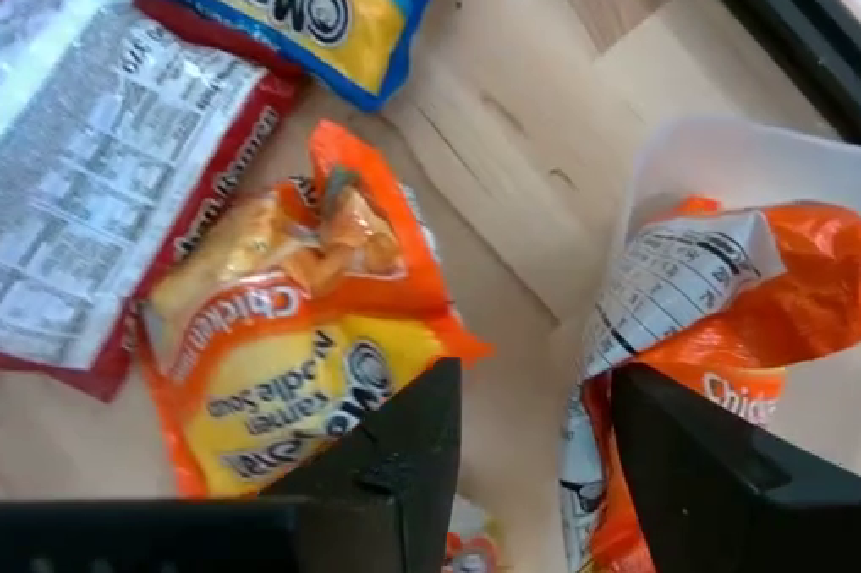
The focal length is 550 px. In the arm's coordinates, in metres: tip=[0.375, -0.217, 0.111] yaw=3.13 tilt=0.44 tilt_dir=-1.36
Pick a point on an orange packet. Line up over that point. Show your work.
Orange packet: at (755, 305)
Spot straight below the gripper: (551, 360)
Gap right in the image ≈ 0.040 m
Gap up in the image ≈ 0.015 m
Image right, in the arm's axes = (cos(yaw), sin(yaw)) = (cos(3.13), sin(3.13)) = (-1.000, 0.012)
Image up, in the arm's axes = (-sin(yaw), cos(yaw)) = (-0.012, -1.000)
Move = gap right * image right + gap up * image up = 0.040 * (-1.000, 0.012) + 0.015 * (-0.012, -1.000) = (-0.040, -0.015) m
Target = tip + move = (0.375, -0.217) + (-0.040, -0.015) = (0.335, -0.232) m
Length of the move = sqrt((-0.040)^2 + (-0.015)^2) = 0.043 m
Lined up before the move (within 0.02 m)? 0.043 >= 0.02, so no
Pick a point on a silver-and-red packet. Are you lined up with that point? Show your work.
Silver-and-red packet: at (76, 178)
Spot straight below the gripper: (551, 360)
Gap right in the image ≈ -0.154 m
Gap up in the image ≈ 0.060 m
Image right, in the arm's axes = (cos(yaw), sin(yaw)) = (cos(3.13), sin(3.13)) = (-1.000, 0.012)
Image up, in the arm's axes = (-sin(yaw), cos(yaw)) = (-0.012, -1.000)
Move = gap right * image right + gap up * image up = -0.154 * (-1.000, 0.012) + 0.060 * (-0.012, -1.000) = (0.153, -0.062) m
Target = tip + move = (0.375, -0.217) + (0.153, -0.062) = (0.528, -0.279) m
Length of the move = sqrt(0.153^2 + (-0.062)^2) = 0.165 m
Lined up (within 0.02 m)? 0.165 >= 0.02, so no
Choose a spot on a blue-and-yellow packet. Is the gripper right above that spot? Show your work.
Blue-and-yellow packet: at (325, 17)
Spot straight below the gripper: (551, 360)
Gap right in the image ≈ -0.079 m
Gap up in the image ≈ 0.121 m
Image right, in the arm's axes = (cos(yaw), sin(yaw)) = (cos(3.13), sin(3.13)) = (-1.000, 0.012)
Image up, in the arm's axes = (-sin(yaw), cos(yaw)) = (-0.012, -1.000)
Move = gap right * image right + gap up * image up = -0.079 * (-1.000, 0.012) + 0.121 * (-0.012, -1.000) = (0.078, -0.122) m
Target = tip + move = (0.375, -0.217) + (0.078, -0.122) = (0.453, -0.339) m
Length of the move = sqrt(0.078^2 + (-0.122)^2) = 0.145 m
Lined up (within 0.02 m)? 0.145 >= 0.02, so no
